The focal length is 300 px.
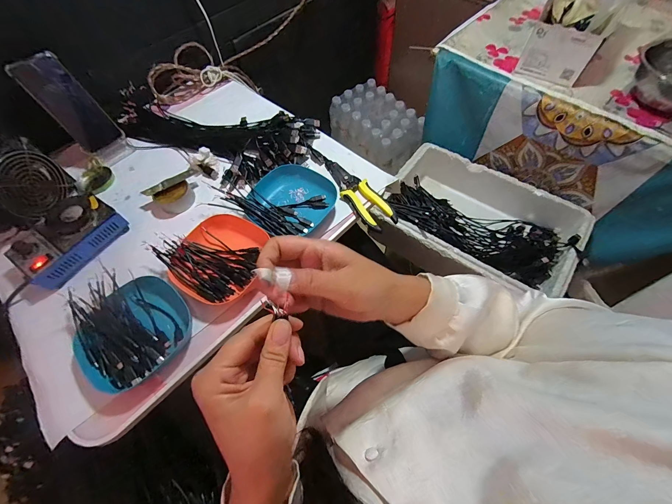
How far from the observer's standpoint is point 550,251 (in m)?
0.665

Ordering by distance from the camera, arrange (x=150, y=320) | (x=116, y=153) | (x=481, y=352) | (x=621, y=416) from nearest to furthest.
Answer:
(x=621, y=416) → (x=481, y=352) → (x=150, y=320) → (x=116, y=153)

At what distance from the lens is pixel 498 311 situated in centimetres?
32.3

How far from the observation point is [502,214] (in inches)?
31.05

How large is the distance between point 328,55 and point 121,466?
3.917 ft

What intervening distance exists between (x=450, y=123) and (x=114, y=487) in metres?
0.978

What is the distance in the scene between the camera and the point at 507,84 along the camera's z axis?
62.9 centimetres

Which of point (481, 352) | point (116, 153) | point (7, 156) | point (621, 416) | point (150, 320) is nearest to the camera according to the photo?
point (621, 416)

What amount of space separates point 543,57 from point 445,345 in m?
0.641

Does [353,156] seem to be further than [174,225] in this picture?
Yes

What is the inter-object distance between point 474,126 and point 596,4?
30.5 centimetres

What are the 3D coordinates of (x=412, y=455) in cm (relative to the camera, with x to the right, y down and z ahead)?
(6.0, 16.1, 23.3)

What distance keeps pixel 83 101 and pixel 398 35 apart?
0.950 meters

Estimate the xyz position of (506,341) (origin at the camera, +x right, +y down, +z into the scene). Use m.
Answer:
(0.181, 0.096, 0.315)

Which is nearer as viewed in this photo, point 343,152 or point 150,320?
point 150,320

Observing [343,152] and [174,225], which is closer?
[174,225]

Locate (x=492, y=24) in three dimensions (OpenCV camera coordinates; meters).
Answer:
(0.385, -0.561, 0.730)

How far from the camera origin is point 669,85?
20.40 inches

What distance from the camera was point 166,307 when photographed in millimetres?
433

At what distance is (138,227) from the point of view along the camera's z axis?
0.519 m

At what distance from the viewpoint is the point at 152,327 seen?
0.418 metres

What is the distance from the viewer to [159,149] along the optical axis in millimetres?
624

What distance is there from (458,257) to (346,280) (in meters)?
0.453
